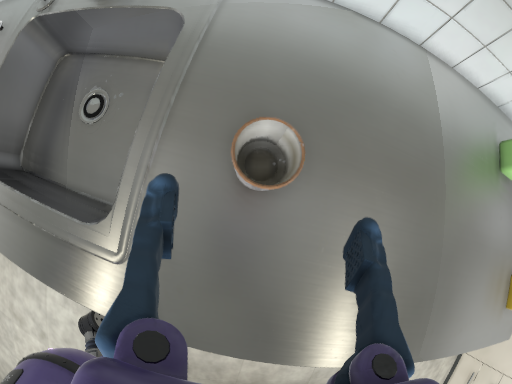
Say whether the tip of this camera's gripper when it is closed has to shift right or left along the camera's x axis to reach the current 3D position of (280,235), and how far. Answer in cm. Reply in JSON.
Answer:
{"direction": "right", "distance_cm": 2.5}

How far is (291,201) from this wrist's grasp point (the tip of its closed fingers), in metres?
0.177

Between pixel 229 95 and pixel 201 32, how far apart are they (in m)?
0.123

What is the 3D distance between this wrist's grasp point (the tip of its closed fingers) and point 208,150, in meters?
0.192

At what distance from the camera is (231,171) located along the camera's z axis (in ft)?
0.993

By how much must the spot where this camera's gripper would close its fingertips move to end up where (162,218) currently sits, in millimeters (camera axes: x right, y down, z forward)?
(-45, -3, -41)

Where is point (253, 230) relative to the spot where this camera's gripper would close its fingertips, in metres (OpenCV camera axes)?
(-0.010, 0.034, 0.166)

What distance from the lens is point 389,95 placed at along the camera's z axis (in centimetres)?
33.2

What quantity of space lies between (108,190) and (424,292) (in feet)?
2.102

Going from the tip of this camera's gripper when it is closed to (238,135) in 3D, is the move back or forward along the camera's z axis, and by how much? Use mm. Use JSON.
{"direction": "forward", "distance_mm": 90}

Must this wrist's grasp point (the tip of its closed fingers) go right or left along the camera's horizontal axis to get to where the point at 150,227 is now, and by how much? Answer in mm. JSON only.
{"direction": "left", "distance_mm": 48}

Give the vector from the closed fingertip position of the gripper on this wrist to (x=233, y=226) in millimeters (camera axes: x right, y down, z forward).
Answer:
(-35, 29, 164)

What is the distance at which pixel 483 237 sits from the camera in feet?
1.112

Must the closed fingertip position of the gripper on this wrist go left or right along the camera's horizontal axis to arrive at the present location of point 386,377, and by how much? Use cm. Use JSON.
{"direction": "right", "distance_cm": 3.0}

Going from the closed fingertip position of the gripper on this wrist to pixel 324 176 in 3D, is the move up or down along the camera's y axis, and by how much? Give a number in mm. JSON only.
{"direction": "up", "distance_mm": 35}

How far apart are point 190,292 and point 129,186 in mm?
160

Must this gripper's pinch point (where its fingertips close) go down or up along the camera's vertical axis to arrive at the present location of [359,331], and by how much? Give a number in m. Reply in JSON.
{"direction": "down", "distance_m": 0.041}

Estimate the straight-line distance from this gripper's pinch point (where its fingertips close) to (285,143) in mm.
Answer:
152

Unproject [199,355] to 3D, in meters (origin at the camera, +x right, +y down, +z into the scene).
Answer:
(-0.323, 0.933, 1.134)

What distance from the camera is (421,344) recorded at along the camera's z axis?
12.33 inches
